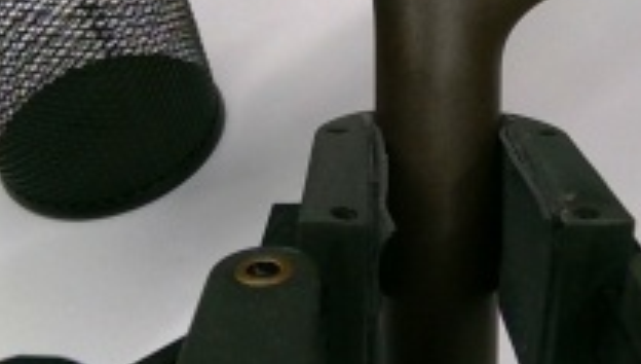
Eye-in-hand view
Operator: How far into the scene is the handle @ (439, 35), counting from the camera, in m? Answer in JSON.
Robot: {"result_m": 0.084}
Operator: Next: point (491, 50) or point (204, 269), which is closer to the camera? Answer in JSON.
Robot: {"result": "point (491, 50)"}
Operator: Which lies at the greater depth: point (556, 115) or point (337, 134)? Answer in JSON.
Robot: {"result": "point (556, 115)"}
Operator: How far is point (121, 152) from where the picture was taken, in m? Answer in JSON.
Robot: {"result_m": 0.219}
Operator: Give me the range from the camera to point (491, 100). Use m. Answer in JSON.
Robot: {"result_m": 0.086}
